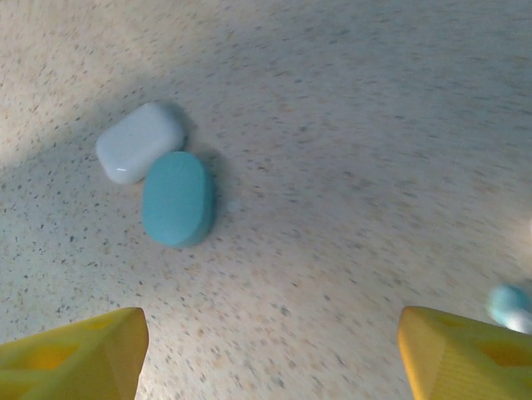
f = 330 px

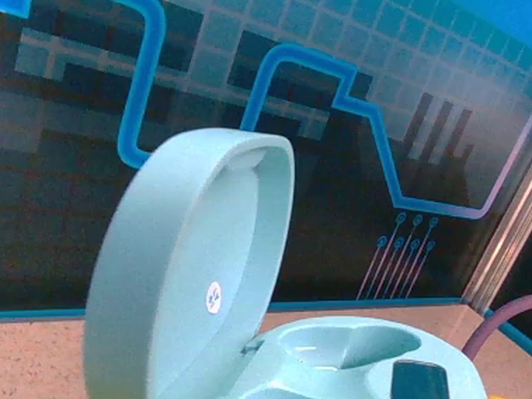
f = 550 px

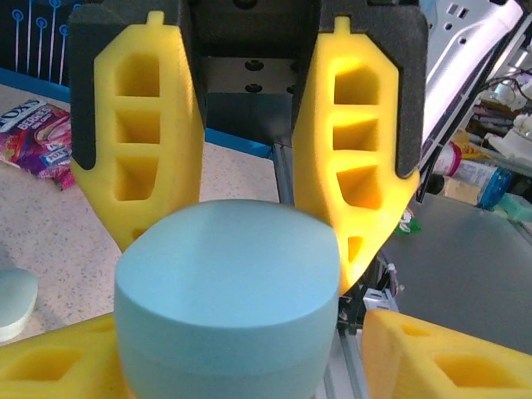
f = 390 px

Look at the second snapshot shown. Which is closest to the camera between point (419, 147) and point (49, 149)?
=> point (49, 149)
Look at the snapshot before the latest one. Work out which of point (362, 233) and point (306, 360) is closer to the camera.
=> point (306, 360)
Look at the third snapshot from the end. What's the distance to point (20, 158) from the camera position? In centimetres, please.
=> roughly 25.4 centimeters
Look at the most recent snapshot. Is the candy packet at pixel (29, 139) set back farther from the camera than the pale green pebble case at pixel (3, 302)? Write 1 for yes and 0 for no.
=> 1
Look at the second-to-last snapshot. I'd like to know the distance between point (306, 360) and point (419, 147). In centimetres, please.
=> roughly 65.8 centimeters
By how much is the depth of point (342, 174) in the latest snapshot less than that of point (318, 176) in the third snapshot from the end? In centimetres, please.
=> 11.8 centimeters
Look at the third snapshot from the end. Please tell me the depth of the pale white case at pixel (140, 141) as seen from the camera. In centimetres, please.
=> roughly 21.6 centimeters
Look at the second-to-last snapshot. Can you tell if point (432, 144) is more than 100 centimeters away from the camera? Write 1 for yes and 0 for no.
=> 0
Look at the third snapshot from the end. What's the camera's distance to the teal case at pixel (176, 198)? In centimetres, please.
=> roughly 19.4 centimeters
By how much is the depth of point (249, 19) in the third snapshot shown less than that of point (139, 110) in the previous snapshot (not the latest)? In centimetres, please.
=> 39.8 centimeters
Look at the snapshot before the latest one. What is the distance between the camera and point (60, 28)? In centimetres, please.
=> roughly 45.2 centimeters
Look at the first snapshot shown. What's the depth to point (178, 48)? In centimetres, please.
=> roughly 26.0 centimeters
